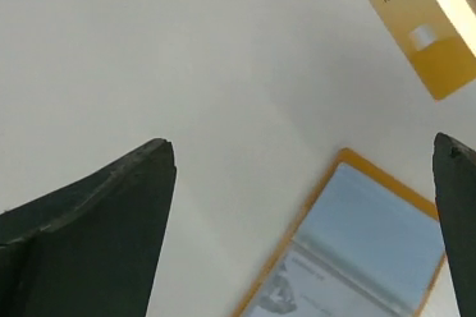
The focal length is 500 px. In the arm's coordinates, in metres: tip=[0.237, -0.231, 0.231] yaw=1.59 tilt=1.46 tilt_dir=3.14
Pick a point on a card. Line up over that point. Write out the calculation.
Card: at (458, 13)
Where the gripper would land: (250, 292)
Offset right in the image ~ 0.066 m
Offset up in the image ~ 0.071 m
Image right, in the arm's axes = (cos(yaw), sin(yaw)) = (cos(1.59), sin(1.59)) = (-0.019, 1.000)
Image up, in the arm's axes = (-sin(yaw), cos(yaw)) = (-1.000, -0.019)
Move = offset right * image right + offset up * image up = 0.066 * (-0.019, 1.000) + 0.071 * (-1.000, -0.019) = (-0.072, 0.065) m
Goal = tip + move = (0.237, -0.231) + (-0.072, 0.065) = (0.165, -0.166) m
Distance to move = sqrt((-0.072)**2 + 0.065**2) = 0.097 m
Lined up already (within 0.02 m)? 0.097 >= 0.02, so no
